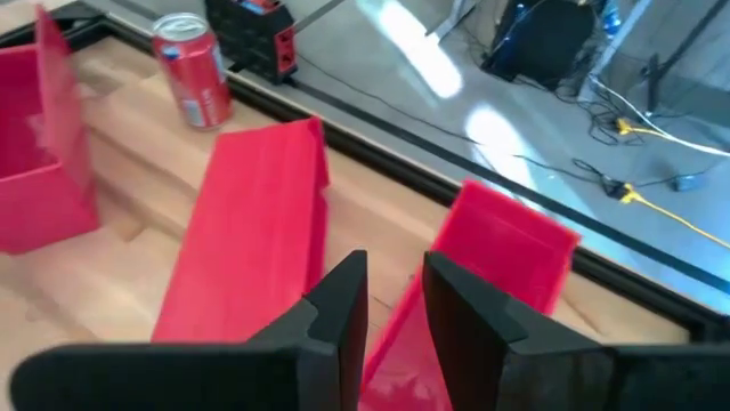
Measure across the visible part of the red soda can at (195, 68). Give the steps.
Actual size ~ 6.3 cm
Opposite edges: (168, 81), (220, 58)
Apparent size = sqrt((220 - 168)**2 + (81 - 58)**2) = 57 px
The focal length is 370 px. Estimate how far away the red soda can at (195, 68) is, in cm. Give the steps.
Distance from the camera = focal length * actual size / apparent size = 370 * 6.3 / 57 = 40.9 cm
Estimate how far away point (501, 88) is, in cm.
224.2
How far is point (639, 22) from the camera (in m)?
2.365
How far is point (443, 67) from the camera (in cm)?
230.3
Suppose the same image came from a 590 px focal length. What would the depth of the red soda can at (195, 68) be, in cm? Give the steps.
Distance from the camera = focal length * actual size / apparent size = 590 * 6.3 / 57 = 65.2 cm
